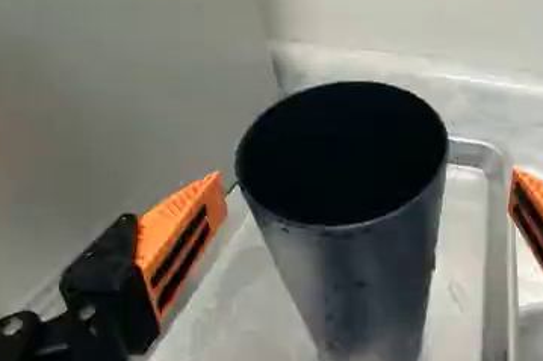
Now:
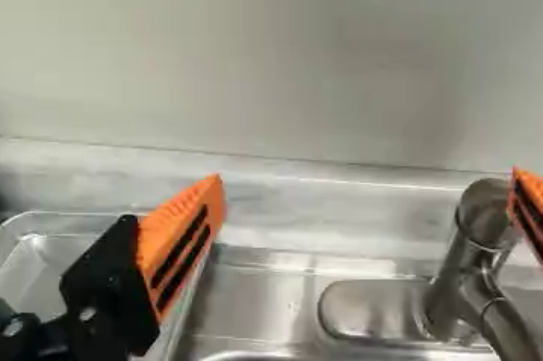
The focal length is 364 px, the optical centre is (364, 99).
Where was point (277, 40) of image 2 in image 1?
out of view
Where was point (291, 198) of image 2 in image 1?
out of view
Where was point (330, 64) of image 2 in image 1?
out of view
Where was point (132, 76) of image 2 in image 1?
out of view
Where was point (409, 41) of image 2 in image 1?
out of view
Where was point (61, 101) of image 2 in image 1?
out of view
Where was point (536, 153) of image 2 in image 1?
out of view
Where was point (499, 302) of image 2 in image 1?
out of view
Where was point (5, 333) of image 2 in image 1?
on the gripper
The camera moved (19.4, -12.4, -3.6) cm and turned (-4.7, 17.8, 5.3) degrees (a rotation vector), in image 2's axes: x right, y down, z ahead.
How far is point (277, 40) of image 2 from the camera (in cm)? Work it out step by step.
Match in image 1: out of view, so can't triangulate
Estimated depth ≈ 30.4 cm
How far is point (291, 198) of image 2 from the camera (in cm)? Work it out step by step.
Match in image 1: out of view, so can't triangulate
Estimated depth ≈ 39.7 cm
